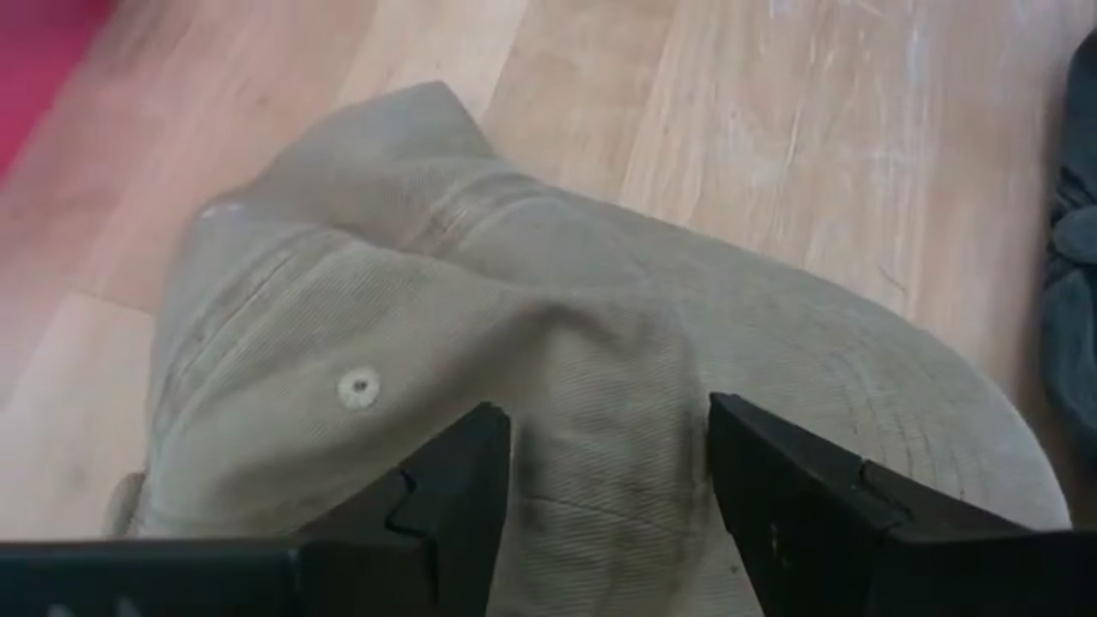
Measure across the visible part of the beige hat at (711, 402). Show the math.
Physical span ≈ 19.8 cm
Endpoints: (169, 283), (1055, 478)
Span in the image = √((1055 - 169)² + (478 - 283)²) = 907 px
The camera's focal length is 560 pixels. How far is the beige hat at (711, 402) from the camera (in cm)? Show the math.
Depth = focal length × physical span / span in the image = 560 × 19.8 / 907 = 12.2 cm
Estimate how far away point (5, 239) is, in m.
0.159
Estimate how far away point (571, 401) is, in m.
0.110
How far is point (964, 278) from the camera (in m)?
0.167
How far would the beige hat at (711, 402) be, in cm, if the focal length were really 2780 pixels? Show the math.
Depth = focal length × physical span / span in the image = 2780 × 19.8 / 907 = 60.7 cm
